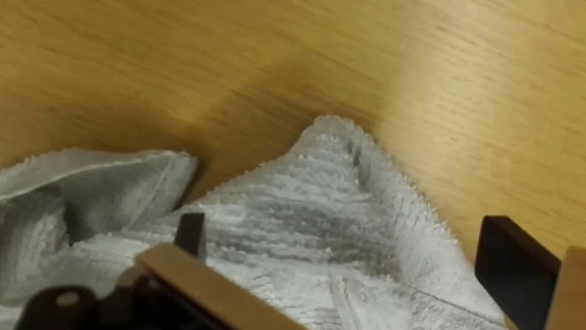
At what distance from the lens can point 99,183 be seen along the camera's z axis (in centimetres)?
20.4

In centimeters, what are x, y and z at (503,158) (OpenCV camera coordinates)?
(8.9, -0.3, 22.6)

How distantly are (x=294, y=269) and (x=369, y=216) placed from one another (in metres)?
0.038

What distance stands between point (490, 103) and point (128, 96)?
0.489 ft

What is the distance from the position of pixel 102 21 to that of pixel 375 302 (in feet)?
0.536

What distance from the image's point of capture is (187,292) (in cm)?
10.5

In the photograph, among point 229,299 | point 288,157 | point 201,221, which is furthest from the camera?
point 288,157

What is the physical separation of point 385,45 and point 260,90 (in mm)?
53

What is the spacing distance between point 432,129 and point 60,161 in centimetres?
15.5

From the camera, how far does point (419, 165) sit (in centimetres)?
22.4

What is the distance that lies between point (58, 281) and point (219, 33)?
0.383 ft

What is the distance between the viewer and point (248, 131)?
21.4 cm

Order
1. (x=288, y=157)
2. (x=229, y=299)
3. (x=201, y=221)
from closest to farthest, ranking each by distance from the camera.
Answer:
(x=229, y=299) < (x=201, y=221) < (x=288, y=157)

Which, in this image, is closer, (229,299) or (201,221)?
(229,299)

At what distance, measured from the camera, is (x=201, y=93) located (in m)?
0.207

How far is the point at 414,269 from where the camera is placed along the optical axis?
227 millimetres

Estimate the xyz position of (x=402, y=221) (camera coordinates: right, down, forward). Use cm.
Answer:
(4.6, 2.4, 22.0)

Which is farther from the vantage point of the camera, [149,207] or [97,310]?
[149,207]

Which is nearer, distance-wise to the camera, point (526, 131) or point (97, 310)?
point (97, 310)

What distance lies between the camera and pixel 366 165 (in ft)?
0.699

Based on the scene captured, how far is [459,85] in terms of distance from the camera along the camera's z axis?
0.701 ft

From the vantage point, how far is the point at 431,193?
0.750 feet

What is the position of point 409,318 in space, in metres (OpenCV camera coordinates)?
(0.051, 0.068, 0.231)
